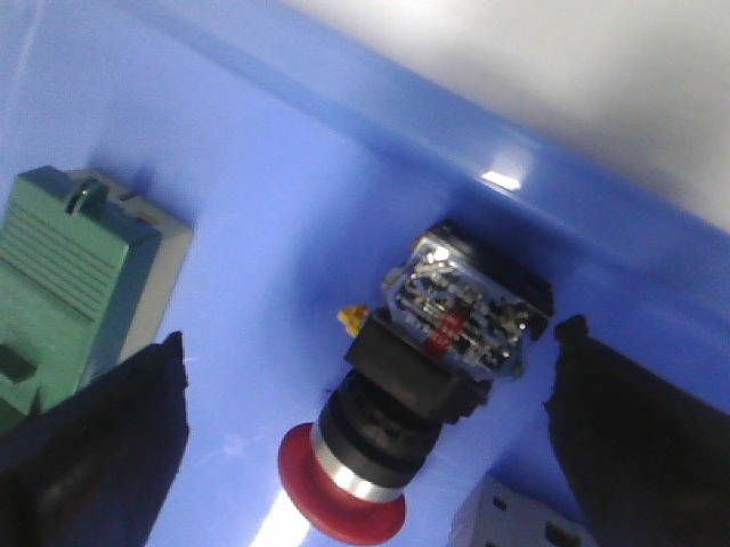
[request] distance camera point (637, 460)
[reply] It's roughly 8.2 centimetres from the lens.
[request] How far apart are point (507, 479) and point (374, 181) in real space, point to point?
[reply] They're about 9.2 centimetres apart.
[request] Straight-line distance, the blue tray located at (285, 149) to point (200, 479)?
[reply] My estimate is 12.0 centimetres.
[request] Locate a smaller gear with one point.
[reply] This photo doesn't show any smaller gear.
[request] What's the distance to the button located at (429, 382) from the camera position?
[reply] Roughly 12.8 centimetres from the viewpoint.
